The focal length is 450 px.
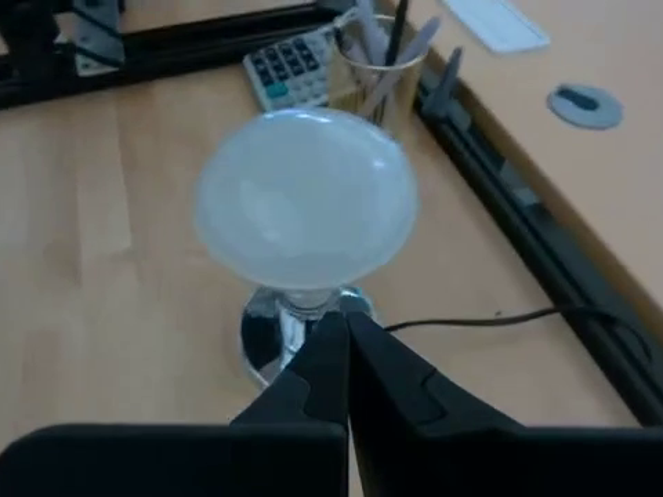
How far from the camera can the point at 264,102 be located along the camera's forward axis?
1.494ft

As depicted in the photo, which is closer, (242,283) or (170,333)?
(170,333)

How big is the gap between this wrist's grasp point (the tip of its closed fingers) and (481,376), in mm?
240

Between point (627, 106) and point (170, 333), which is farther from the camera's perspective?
point (627, 106)

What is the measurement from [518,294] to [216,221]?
0.263m

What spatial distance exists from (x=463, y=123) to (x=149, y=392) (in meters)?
0.371

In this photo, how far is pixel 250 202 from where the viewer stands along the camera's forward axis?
185 mm

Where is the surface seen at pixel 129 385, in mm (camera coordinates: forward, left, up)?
(296, 138, -94)

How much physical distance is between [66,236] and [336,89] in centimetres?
26.5

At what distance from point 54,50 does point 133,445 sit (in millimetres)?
541

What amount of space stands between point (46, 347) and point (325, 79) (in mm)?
355

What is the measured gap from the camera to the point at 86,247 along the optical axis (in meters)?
0.357

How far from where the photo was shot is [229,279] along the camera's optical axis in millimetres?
348

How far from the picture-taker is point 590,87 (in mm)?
511

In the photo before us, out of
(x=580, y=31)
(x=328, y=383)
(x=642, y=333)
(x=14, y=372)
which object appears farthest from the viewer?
(x=580, y=31)

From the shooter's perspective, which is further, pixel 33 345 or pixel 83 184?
pixel 83 184

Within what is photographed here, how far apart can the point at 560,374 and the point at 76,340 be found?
0.344m

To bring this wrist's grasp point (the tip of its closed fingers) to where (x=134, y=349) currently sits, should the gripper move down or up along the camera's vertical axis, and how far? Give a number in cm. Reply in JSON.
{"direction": "down", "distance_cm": 5.4}

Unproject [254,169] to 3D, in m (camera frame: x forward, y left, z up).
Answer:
(0.189, 0.033, 0.034)

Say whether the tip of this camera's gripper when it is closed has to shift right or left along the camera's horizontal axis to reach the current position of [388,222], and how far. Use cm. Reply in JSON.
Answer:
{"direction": "right", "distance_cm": 2.0}

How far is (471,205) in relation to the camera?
407 millimetres

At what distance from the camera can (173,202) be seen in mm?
390

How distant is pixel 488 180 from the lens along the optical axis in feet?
1.326

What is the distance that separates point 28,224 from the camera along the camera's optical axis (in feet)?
1.206

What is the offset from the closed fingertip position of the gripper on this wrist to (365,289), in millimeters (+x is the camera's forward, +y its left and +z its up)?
(241, -23, -13)

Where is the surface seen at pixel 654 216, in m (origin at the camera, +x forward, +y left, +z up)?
(0.409, -0.280, 0.028)

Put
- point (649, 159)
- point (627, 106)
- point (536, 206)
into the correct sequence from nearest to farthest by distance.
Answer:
point (536, 206) → point (649, 159) → point (627, 106)
